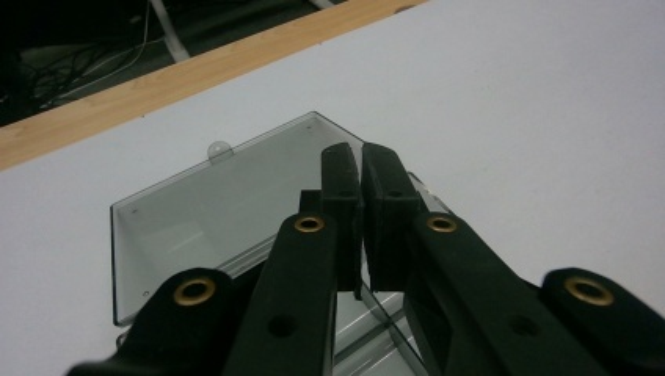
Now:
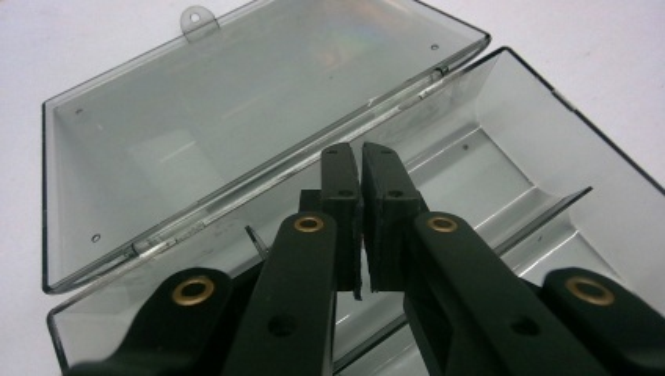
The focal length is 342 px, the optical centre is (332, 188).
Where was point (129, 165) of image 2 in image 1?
[166, 248]
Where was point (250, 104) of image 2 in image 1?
[251, 205]
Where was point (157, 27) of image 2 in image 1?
[192, 154]
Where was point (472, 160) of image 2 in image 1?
hidden
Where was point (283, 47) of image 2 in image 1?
[276, 167]
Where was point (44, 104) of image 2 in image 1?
[112, 206]
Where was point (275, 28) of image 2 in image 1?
[271, 154]
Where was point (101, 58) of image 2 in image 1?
[152, 175]
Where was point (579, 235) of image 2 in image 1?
hidden
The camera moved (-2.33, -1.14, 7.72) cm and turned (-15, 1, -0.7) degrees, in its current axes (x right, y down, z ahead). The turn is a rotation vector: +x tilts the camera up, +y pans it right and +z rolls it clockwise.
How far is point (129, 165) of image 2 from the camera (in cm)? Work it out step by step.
In image 1: (166, 248)
Lens distortion: small
Corrected for the turn = (166, 248) rotated by (15, -1, 0.7) degrees = (160, 156)
Disparity in x = 160 − 129 = 31 px
Pixels from centre = 160 − 332 = -172 px
Depth = (focal length × move right − pixels from centre × move ahead) ÷ disparity = (342 × (-2.33) − (-172) × 7.72) ÷ 31 = (-796.86 − (-1327.84)) ÷ 31 = 530.98 ÷ 31 = 17.1 cm
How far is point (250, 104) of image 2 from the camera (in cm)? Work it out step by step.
In image 1: (251, 205)
Lens distortion: small
Corrected for the turn = (251, 205) rotated by (15, -1, 0.7) degrees = (243, 113)
Disparity in y = 113 − 104 = 9 px, too small to triangulate
Estimated depth ≈ 18.1 cm
